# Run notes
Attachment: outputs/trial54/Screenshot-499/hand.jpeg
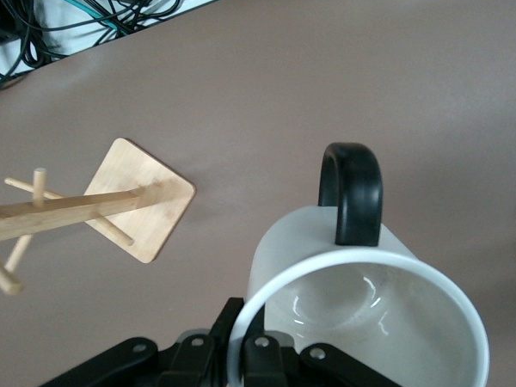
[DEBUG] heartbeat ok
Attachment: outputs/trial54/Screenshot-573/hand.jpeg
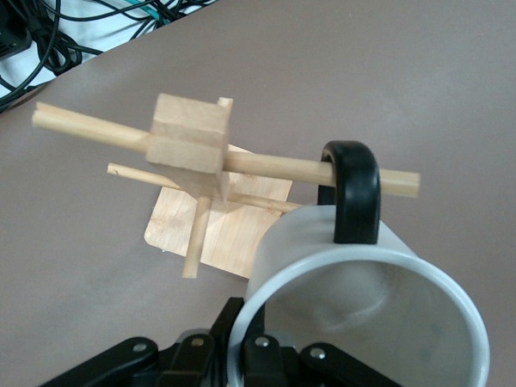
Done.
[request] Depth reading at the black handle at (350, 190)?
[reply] 12 centimetres
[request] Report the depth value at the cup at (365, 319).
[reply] 20 centimetres
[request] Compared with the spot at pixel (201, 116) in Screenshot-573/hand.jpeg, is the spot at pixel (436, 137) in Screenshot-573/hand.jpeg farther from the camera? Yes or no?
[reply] yes
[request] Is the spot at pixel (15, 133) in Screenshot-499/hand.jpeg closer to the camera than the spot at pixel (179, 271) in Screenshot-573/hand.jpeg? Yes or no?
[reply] no
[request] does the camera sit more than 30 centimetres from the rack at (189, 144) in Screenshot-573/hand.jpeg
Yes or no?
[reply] no
